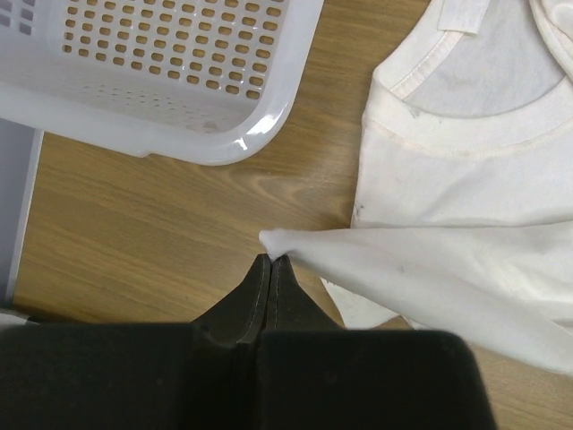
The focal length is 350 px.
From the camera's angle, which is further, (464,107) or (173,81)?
(173,81)

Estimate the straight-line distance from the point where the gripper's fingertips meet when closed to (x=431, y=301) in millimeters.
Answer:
89

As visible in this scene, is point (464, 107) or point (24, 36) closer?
point (464, 107)

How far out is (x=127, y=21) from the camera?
10.41 inches

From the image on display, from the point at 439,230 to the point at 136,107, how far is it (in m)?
0.202

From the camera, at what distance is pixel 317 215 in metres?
0.256

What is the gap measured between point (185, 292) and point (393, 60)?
0.230 m

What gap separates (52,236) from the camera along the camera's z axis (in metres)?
0.303

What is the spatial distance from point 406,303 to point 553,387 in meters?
0.155

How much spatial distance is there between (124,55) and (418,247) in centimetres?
25.6

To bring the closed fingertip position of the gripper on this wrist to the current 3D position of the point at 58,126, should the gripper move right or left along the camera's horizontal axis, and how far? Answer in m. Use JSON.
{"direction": "left", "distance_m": 0.106}

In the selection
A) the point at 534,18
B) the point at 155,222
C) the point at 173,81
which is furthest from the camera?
the point at 155,222

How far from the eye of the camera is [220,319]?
3.19 inches

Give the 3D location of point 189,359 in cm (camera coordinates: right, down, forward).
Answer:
(-1.1, 1.5, 3.7)

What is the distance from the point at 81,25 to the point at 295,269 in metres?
0.251

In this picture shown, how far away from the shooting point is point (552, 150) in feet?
0.724

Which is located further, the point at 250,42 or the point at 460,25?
the point at 250,42

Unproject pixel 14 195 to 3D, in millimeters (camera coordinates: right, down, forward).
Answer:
(-251, -22, 317)

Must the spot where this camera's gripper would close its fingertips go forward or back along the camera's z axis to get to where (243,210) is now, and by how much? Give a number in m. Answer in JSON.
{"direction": "forward", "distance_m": 0.117}

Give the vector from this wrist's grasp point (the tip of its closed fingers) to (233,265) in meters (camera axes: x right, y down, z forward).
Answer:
(-0.037, 0.017, 0.124)

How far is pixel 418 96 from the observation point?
23.1 cm

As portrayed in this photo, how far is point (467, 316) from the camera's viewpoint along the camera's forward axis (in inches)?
7.49

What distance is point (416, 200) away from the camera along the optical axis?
9.39 inches

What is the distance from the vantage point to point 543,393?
239 millimetres

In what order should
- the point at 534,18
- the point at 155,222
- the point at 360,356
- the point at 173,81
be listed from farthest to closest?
the point at 155,222 > the point at 173,81 > the point at 534,18 > the point at 360,356

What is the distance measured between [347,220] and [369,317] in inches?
2.69

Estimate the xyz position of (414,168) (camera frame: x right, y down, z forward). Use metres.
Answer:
(0.085, -0.034, 0.236)
